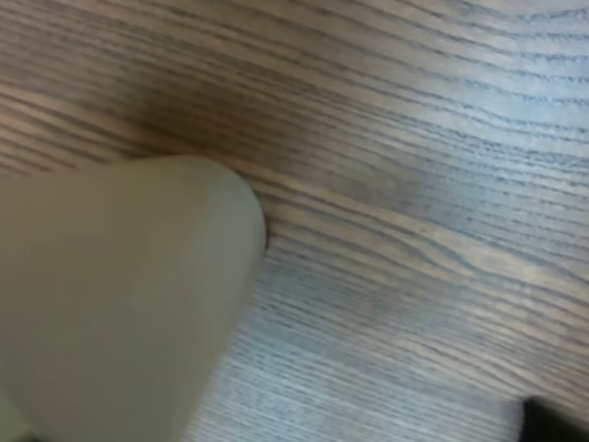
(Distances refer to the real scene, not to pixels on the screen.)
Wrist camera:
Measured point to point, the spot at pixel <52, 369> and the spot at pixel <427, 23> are 7.3 in apart.
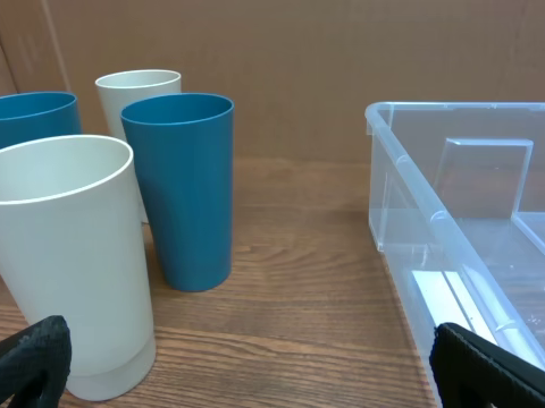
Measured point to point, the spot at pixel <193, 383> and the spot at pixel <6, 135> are 9.4 in apart.
